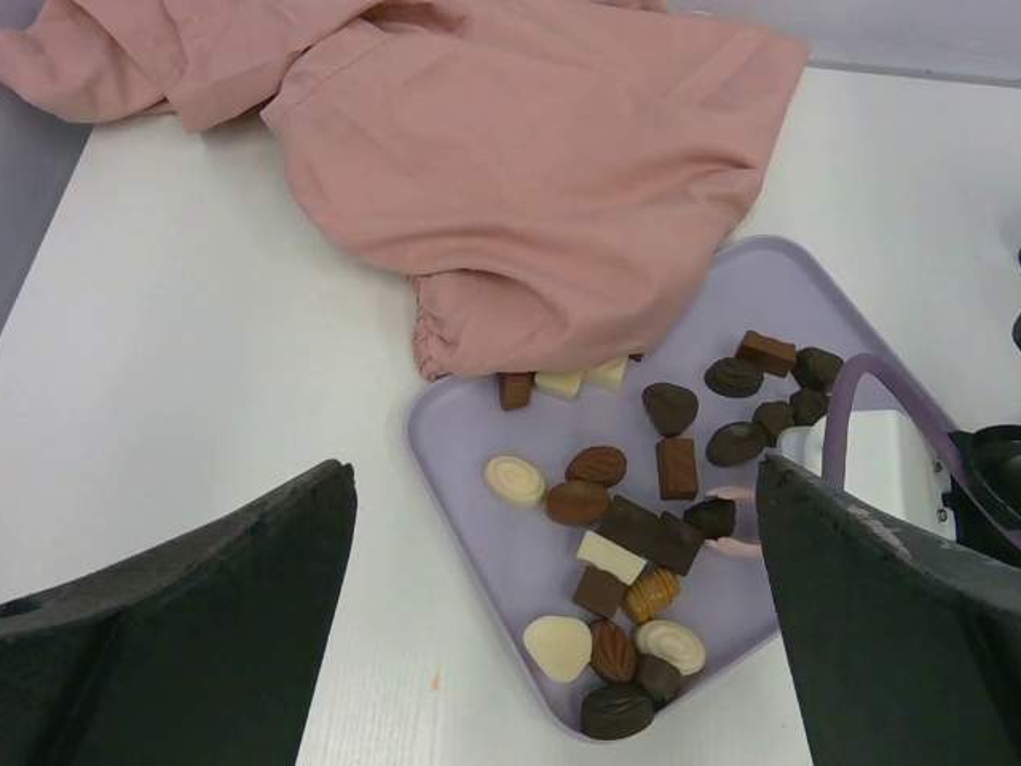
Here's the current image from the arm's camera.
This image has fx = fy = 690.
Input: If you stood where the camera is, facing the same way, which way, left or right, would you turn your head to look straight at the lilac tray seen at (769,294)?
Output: Right.
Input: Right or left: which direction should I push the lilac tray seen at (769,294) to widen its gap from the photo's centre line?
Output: Right.
